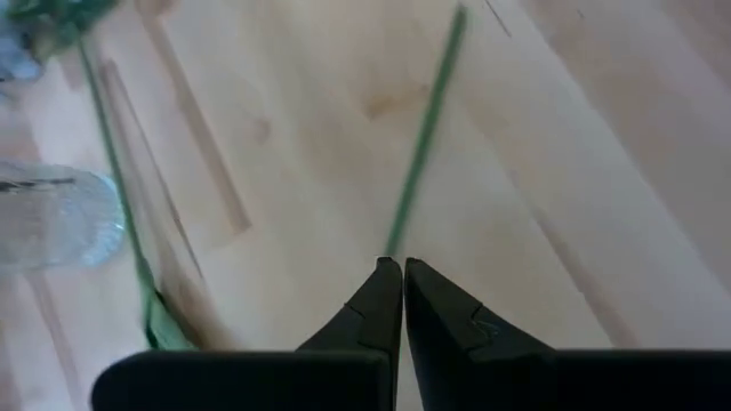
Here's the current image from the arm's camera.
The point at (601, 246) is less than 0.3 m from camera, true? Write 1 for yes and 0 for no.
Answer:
1
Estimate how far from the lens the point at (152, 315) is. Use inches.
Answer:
The depth is 8.3 in.
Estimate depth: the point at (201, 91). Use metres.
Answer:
Depth: 0.225 m.
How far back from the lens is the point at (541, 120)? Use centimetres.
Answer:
Around 16.8 cm.
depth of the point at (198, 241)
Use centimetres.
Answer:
Its depth is about 22.0 cm.
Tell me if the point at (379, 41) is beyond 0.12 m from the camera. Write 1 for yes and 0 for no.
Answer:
1
